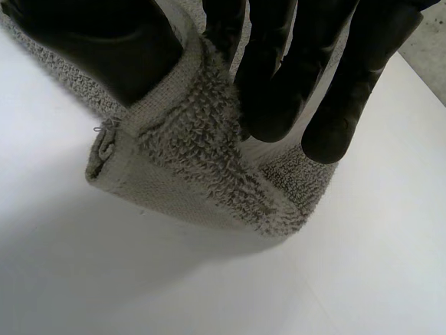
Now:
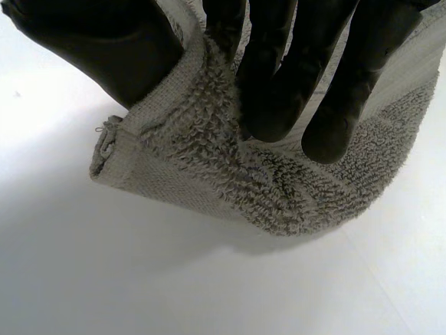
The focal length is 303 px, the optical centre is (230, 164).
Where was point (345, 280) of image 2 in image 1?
[270, 276]
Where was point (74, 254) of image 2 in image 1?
[6, 264]
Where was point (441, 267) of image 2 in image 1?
[364, 261]
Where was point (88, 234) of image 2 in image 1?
[20, 244]
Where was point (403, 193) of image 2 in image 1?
[334, 195]
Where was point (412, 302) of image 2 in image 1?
[334, 293]
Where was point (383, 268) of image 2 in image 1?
[309, 264]
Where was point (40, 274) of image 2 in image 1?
out of view
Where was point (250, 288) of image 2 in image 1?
[177, 287]
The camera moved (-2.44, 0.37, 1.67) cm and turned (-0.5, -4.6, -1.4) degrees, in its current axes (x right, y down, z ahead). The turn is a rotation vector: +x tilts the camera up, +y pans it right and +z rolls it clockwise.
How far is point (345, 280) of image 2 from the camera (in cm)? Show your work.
Same point in image 1: (270, 276)
Lens distortion: small
With the camera's turn undone = (270, 276) rotated by (0.5, 4.6, 1.4) degrees = (292, 276)
Parallax in x = 292 - 345 = -53 px
Pixels from centre = 292 - 230 = 62 px
Depth = (focal length × move right - pixels from centre × move ahead) / parallax = (303 × (-2.44) - 62 × 1.67) / (-53) = (-739.32 - 103.54) / (-53) = -842.86 / (-53) = 15.9 cm
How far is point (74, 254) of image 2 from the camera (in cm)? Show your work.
Same point in image 1: (6, 264)
Lens distortion: small
With the camera's turn undone = (6, 264) rotated by (0.5, 4.6, 1.4) degrees = (40, 251)
Parallax in x = 40 - 74 = -34 px
Pixels from centre = 40 - 230 = -190 px
Depth = (focal length × move right - pixels from centre × move ahead) / parallax = (303 × (-2.44) - (-190) × 1.67) / (-34) = (-739.32 - (-317.3)) / (-34) = -422.02 / (-34) = 12.4 cm
